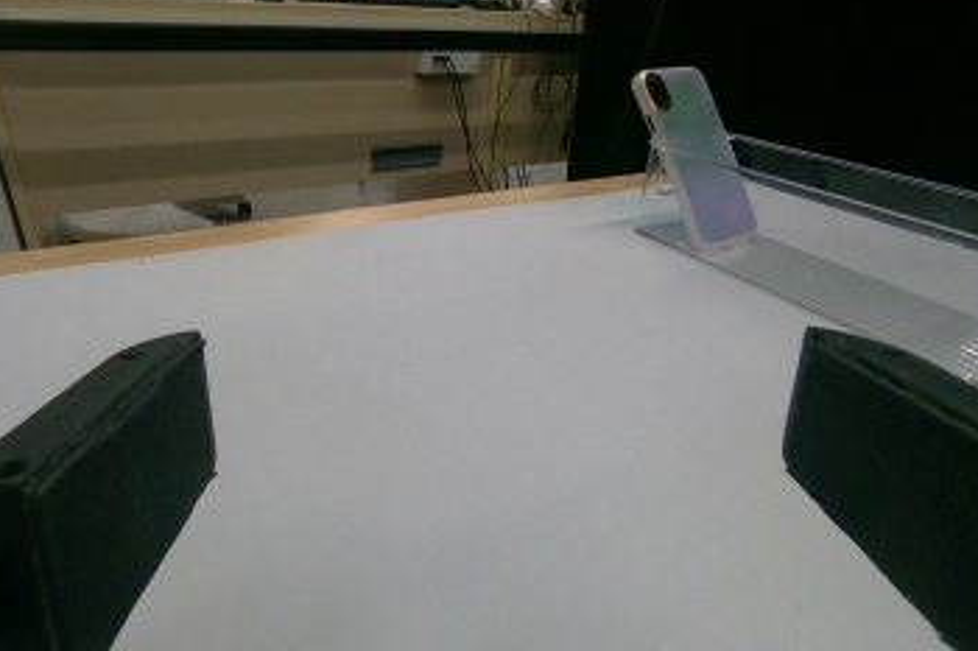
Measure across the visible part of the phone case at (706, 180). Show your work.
Physical span ≈ 14.5 cm
Edges: (664, 72), (731, 244)
Span in the image = √((731 − 664)² + (244 − 72)²) = 185 px
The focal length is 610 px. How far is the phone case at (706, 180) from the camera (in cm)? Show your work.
Distance from the camera = focal length × physical span ÷ span in the image = 610 × 14.5 ÷ 185 = 47.8 cm
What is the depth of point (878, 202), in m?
0.406
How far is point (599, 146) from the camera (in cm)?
158.0
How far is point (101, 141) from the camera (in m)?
1.254
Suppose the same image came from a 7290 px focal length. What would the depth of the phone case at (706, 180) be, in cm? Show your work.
Distance from the camera = focal length × physical span ÷ span in the image = 7290 × 14.5 ÷ 185 = 571.4 cm
